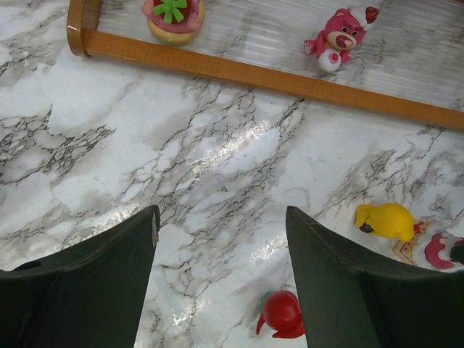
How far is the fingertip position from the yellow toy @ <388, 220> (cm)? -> 19.3cm
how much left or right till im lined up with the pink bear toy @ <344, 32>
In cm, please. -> 10.7cm to the right
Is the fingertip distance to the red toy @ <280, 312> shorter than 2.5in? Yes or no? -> No
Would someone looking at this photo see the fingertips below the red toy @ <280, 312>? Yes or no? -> No
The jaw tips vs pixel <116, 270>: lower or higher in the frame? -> Higher
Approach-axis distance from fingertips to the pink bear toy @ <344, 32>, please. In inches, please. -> 7.2in
